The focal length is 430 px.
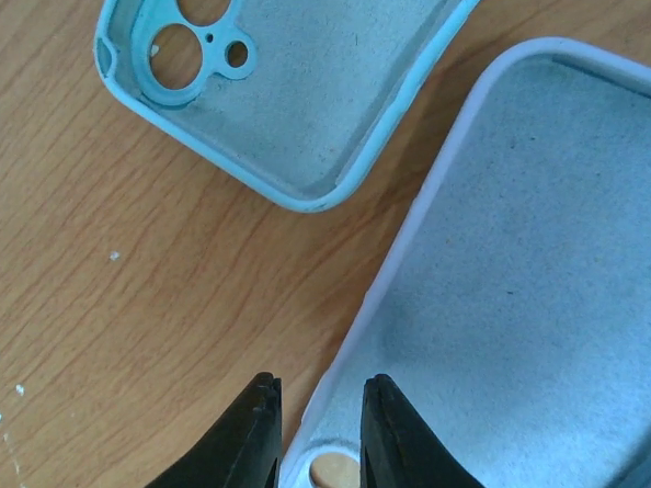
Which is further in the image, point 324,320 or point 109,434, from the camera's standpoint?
point 109,434

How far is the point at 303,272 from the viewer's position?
4.49 inches

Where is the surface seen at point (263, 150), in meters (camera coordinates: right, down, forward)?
(-0.016, -0.024, 0.109)

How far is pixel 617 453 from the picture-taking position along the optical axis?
102 mm

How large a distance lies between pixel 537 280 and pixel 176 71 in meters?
0.105

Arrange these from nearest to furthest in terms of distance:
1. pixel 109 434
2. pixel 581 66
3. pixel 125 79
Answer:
pixel 581 66 → pixel 125 79 → pixel 109 434

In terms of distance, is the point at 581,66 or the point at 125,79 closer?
the point at 581,66

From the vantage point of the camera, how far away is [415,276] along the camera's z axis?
107mm

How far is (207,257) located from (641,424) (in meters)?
0.115

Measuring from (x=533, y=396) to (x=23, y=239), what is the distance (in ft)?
0.508

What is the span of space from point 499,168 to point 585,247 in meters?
0.027

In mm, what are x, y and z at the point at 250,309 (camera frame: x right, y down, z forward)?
(-21, 18, 119)

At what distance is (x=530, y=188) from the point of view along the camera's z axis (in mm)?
99

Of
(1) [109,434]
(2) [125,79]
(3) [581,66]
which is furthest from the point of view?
(1) [109,434]

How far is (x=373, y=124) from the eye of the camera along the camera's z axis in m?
0.099

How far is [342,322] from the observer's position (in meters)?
0.114

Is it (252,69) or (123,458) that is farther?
(123,458)

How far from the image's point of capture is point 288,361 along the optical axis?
0.119 meters

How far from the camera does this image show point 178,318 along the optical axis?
0.125m

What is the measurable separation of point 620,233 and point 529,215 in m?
0.020

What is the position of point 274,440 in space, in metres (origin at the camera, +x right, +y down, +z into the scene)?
(-0.011, 0.043, 0.093)

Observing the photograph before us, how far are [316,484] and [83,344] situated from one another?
0.275ft

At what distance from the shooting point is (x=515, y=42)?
9.5 cm
